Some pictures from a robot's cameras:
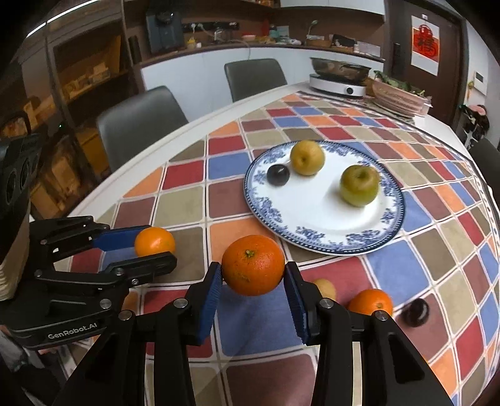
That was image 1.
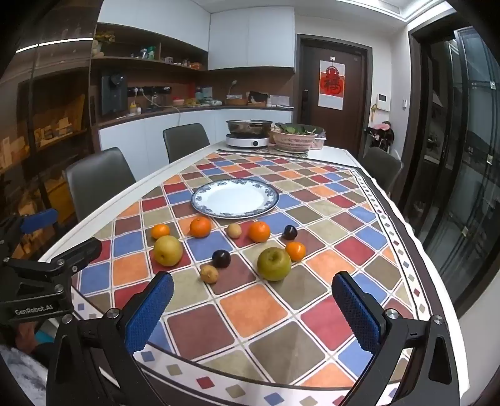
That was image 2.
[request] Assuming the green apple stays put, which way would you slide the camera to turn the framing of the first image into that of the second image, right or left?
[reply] right
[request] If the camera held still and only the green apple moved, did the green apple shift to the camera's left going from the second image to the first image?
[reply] no
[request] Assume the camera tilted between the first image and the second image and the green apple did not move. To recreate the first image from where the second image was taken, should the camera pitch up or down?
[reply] down
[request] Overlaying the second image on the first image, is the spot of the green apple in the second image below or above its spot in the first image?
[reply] below
